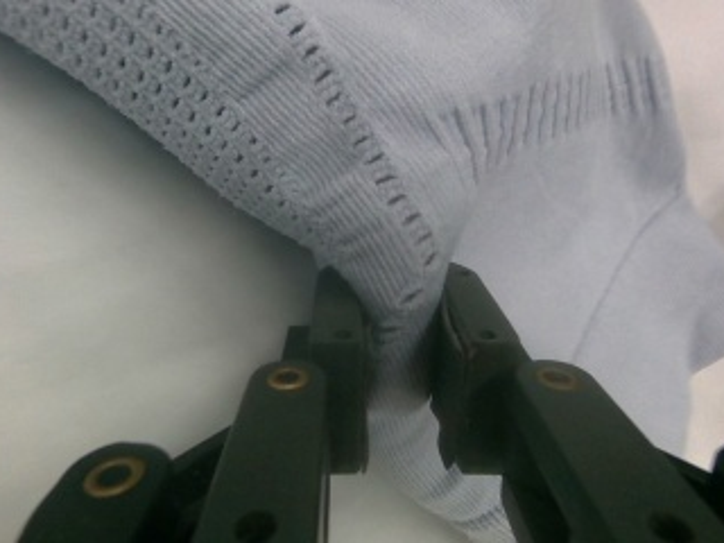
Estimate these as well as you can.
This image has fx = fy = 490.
**Question:** does point column 704, row 213 sit closer to the lens than point column 369, row 329 does
a: Yes b: No
**Answer:** b: No

**Question:** Do you think point column 713, row 111 or point column 412, row 360 is closer to the camera?
a: point column 412, row 360 b: point column 713, row 111
**Answer:** a: point column 412, row 360

**Question:** What depth would a depth sensor at the camera report for point column 299, row 80?
a: 0.161 m b: 0.041 m c: 0.081 m
**Answer:** c: 0.081 m

**Question:** In three-dimensional space, how far apart are point column 335, row 401 and point column 704, row 213?
a: 0.252 m b: 0.180 m
**Answer:** a: 0.252 m

**Question:** What's the camera depth reading for point column 53, row 281?
a: 0.021 m b: 0.211 m c: 0.098 m d: 0.045 m
**Answer:** c: 0.098 m

